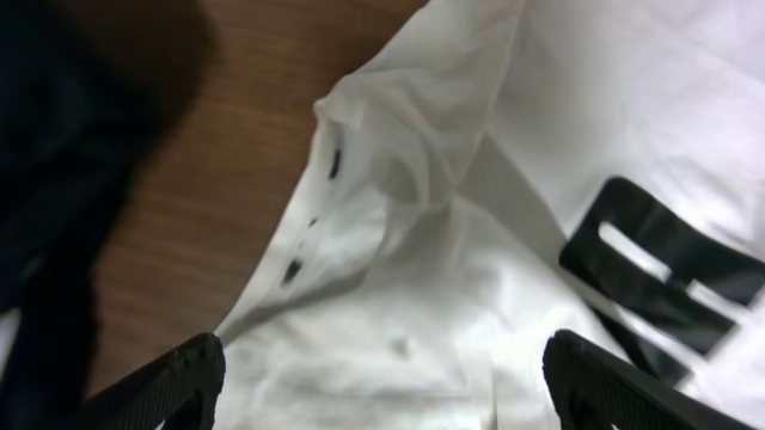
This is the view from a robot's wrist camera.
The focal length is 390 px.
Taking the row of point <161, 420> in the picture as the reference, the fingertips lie above it.
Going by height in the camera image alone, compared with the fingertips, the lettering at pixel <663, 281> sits higher.
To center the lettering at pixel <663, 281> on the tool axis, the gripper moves 13 centimeters right and 4 centimeters down.
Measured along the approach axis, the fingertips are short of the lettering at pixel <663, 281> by 8 centimeters.
